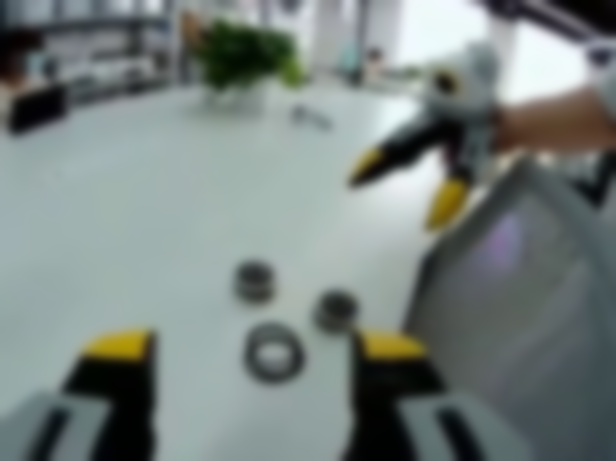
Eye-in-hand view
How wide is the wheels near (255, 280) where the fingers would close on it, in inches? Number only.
1.6

